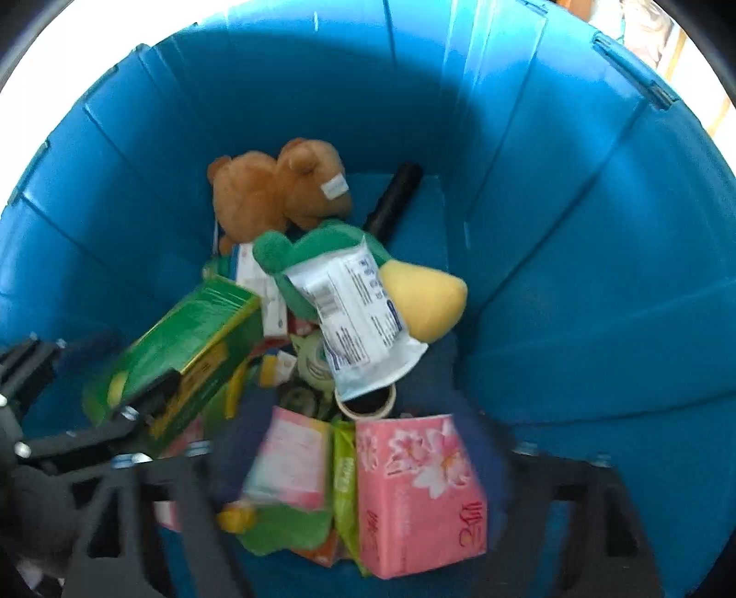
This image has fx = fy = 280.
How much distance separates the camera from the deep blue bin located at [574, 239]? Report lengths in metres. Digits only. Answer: 0.105
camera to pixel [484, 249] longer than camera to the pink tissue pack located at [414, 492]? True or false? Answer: True
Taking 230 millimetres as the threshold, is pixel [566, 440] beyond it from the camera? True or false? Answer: False
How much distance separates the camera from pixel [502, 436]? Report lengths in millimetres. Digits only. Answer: 75
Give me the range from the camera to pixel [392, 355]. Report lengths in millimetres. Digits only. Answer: 194
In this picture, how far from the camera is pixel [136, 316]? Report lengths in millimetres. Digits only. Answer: 219
